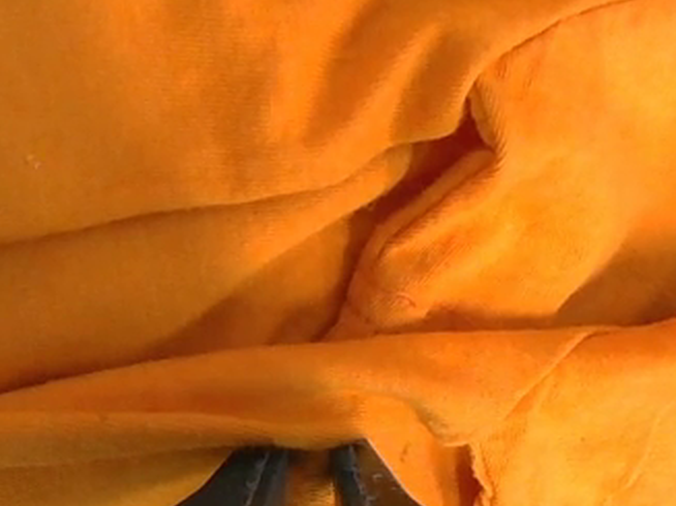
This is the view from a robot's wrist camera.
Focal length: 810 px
To bring the tool in line with the orange cloth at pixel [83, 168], nudge it left.
The orange cloth lies ahead of the gripper tips, along the gripper axis, by 0.9 centimeters.
